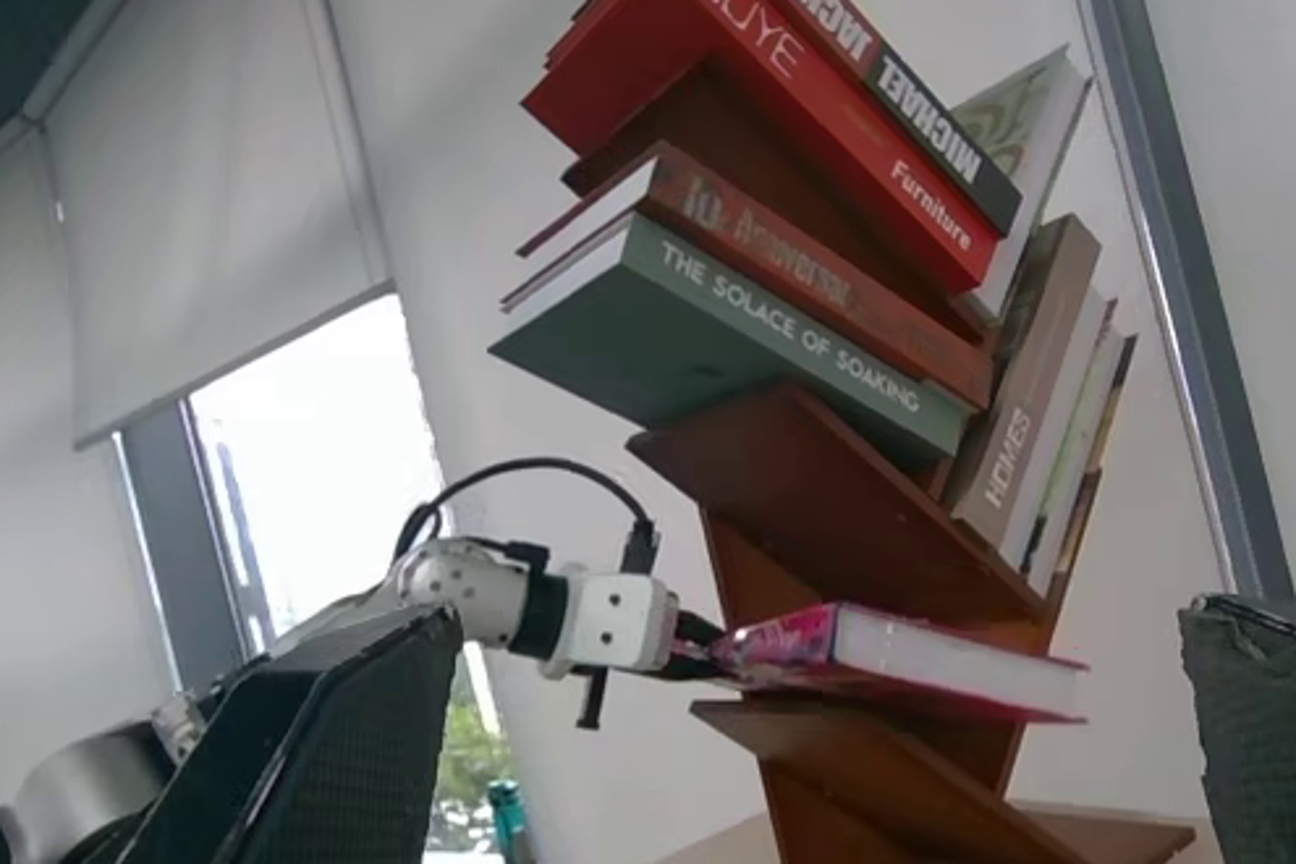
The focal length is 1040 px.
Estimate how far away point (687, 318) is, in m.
0.453
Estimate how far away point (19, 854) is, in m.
0.431
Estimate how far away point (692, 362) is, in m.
0.492
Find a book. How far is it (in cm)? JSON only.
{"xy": [852, 653], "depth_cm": 47.1}
